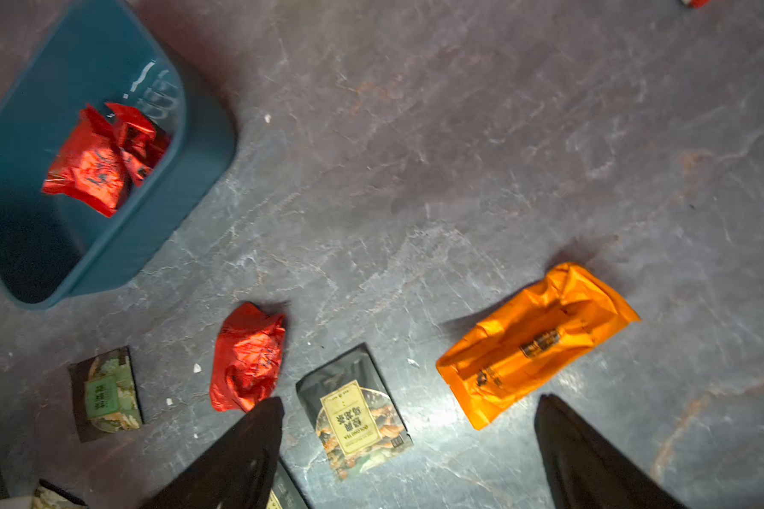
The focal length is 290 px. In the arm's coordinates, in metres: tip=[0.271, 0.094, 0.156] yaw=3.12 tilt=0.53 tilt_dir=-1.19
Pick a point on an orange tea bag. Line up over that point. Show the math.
Orange tea bag: pixel (565, 314)
Going straight down, the gripper lands at: (447, 321)
Error right in the picture ≈ 0.085 m
Error up in the picture ≈ 0.013 m
Picture right, in the arm's axes = (cos(yaw), sin(yaw)) = (cos(3.12), sin(3.12)) = (-1.000, 0.022)
Picture up, in the arm's axes = (-sin(yaw), cos(yaw)) = (-0.022, -1.000)
Move = error right * picture right + error up * picture up = 0.085 * (-1.000, 0.022) + 0.013 * (-0.022, -1.000) = (-0.085, -0.011) m
New position = tip + move = (0.271, 0.094) + (-0.085, -0.011) = (0.186, 0.083) m
Distance to move = sqrt((-0.085)^2 + (-0.011)^2) = 0.086 m
Lined up already (within 0.02 m)? 0.086 >= 0.02, so no
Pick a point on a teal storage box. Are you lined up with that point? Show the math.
Teal storage box: pixel (69, 251)
Going straight down, the gripper lands at: (447, 321)
Error right in the picture ≈ -0.395 m
Error up in the picture ≈ 0.052 m
Picture right, in the arm's axes = (cos(yaw), sin(yaw)) = (cos(3.12), sin(3.12)) = (-1.000, 0.022)
Picture up, in the arm's axes = (-sin(yaw), cos(yaw)) = (-0.022, -1.000)
Move = error right * picture right + error up * picture up = -0.395 * (-1.000, 0.022) + 0.052 * (-0.022, -1.000) = (0.394, -0.061) m
New position = tip + move = (0.271, 0.094) + (0.394, -0.061) = (0.665, 0.033) m
Distance to move = sqrt(0.394^2 + (-0.061)^2) = 0.399 m
Lined up (within 0.02 m)? 0.399 >= 0.02, so no
